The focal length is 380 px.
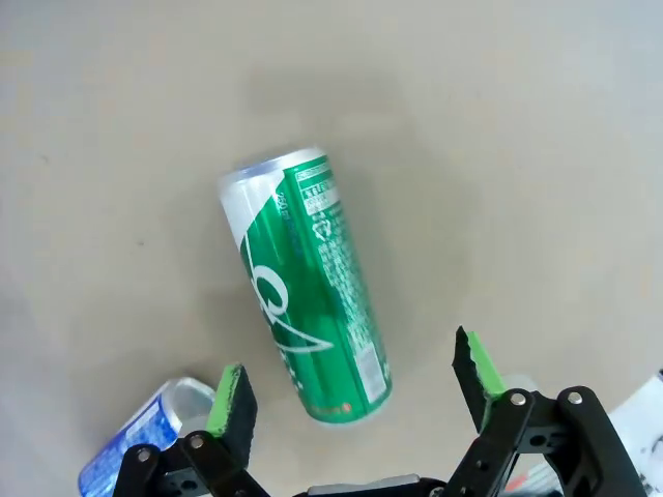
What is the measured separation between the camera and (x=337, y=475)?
249 millimetres

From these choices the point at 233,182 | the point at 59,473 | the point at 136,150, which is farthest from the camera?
the point at 59,473

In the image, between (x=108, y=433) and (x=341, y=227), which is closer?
(x=341, y=227)

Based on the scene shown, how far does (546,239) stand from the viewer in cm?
22.0

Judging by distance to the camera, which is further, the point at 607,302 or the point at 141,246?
the point at 607,302

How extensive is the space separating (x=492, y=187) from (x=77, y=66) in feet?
0.826

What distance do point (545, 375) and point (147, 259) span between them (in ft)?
0.961

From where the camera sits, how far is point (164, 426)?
170 mm

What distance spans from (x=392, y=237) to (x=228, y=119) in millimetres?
108

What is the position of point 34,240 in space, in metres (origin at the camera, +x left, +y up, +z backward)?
(0.180, 0.009, -0.176)

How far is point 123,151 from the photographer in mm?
173

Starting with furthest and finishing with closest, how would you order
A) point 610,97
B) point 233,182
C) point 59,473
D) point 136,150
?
point 59,473 → point 610,97 → point 136,150 → point 233,182

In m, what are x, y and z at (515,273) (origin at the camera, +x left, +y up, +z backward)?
(-0.119, -0.012, -0.223)

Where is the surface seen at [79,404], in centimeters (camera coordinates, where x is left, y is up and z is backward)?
(17.8, -10.5, -20.7)

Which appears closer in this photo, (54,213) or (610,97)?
(54,213)

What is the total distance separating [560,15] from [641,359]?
1.074 ft

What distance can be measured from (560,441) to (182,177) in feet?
0.644

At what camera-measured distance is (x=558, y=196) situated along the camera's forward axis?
21.4cm

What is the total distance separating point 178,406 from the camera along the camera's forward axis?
0.184 metres

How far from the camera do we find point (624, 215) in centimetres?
22.7

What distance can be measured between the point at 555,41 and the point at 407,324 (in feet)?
0.691

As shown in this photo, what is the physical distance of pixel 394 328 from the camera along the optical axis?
0.722ft

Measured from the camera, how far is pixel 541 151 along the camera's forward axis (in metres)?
0.204
